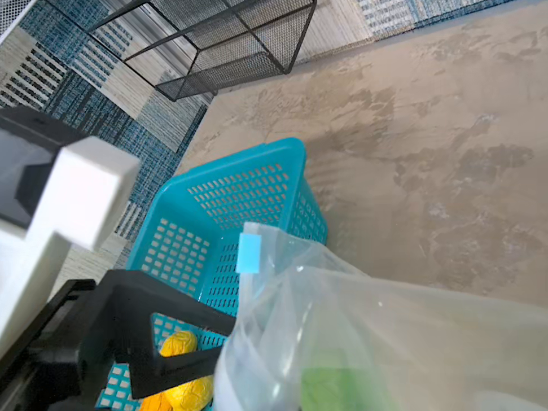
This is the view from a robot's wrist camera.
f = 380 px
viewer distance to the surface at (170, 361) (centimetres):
20.7
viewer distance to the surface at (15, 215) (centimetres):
12.5
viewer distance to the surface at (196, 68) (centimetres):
78.9
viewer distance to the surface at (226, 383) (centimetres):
8.9
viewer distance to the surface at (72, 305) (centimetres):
17.6
